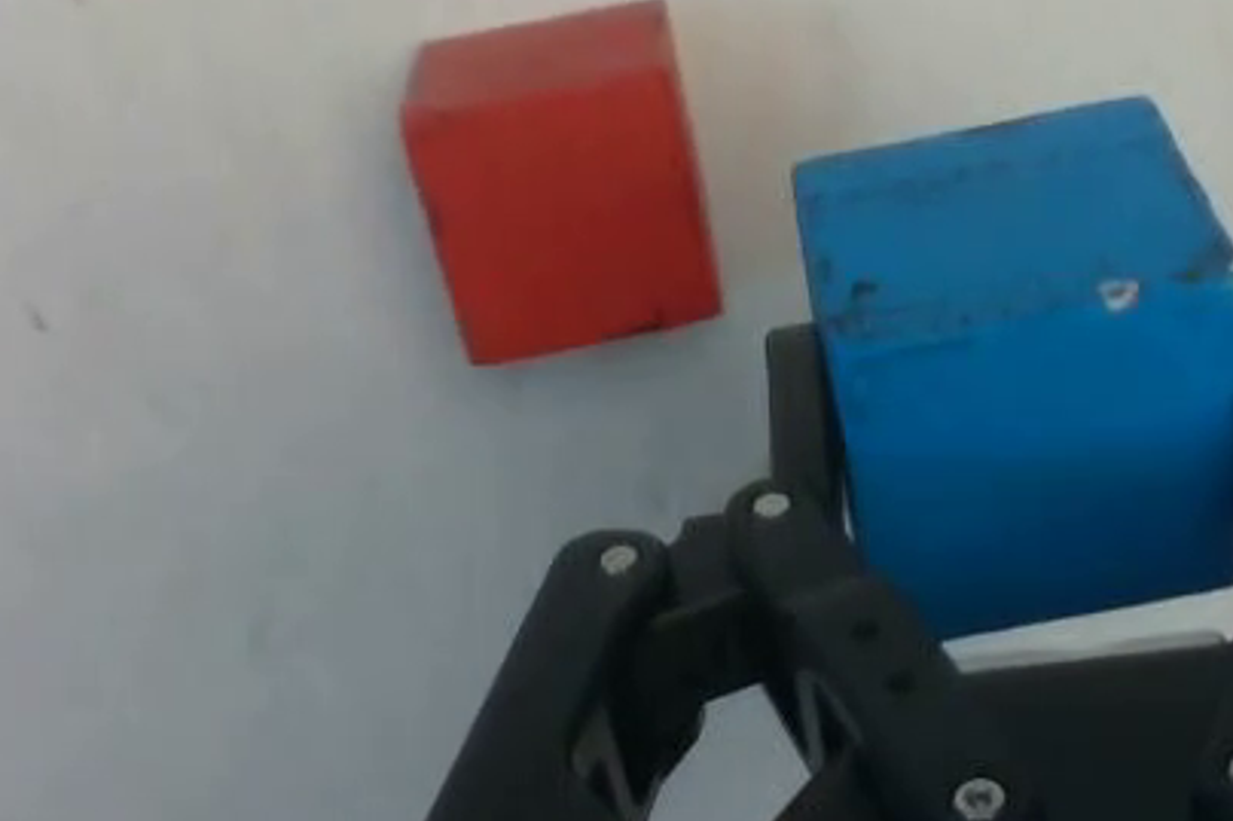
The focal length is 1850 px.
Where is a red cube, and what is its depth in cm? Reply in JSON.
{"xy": [560, 178], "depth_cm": 33.1}
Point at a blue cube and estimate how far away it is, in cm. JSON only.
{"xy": [1026, 352], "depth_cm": 20.0}
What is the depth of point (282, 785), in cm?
45.9
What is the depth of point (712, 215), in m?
0.391
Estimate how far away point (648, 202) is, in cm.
33.5
